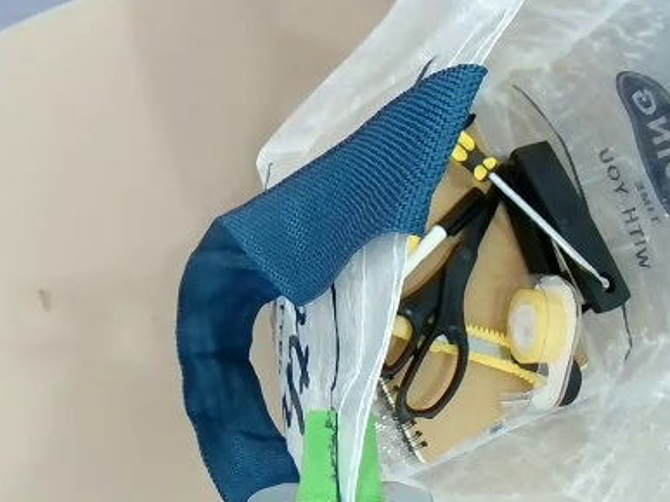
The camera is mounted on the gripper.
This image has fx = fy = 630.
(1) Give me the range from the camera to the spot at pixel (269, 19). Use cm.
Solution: 41.5
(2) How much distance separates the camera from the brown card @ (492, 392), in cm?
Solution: 40.8
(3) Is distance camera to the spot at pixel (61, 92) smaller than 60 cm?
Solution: Yes.
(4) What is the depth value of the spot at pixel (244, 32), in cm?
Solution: 41.2
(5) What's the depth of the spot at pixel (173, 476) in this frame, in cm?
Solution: 37.3
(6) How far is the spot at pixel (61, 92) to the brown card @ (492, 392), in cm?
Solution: 35.4
